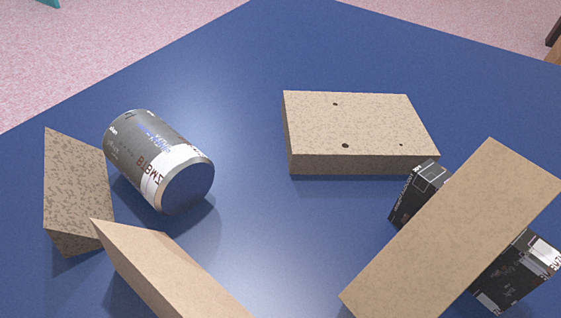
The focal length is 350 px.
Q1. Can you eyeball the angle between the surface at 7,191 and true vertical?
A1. 90°

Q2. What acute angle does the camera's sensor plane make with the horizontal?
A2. 45°

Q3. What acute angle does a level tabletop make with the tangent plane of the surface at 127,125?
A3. 17°

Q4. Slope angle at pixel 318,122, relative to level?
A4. 0°

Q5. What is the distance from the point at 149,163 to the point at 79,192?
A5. 8.6 cm

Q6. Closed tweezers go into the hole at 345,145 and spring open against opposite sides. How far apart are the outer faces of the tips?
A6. 0.9 cm

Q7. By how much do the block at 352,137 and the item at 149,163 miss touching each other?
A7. 9.3 cm

